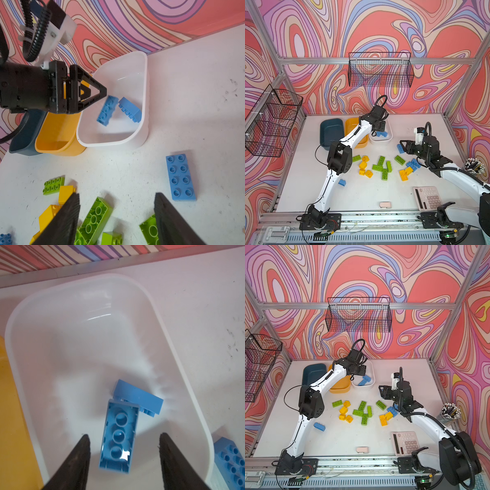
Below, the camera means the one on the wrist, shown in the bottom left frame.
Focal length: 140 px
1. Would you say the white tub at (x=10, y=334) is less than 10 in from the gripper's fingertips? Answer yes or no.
Yes.
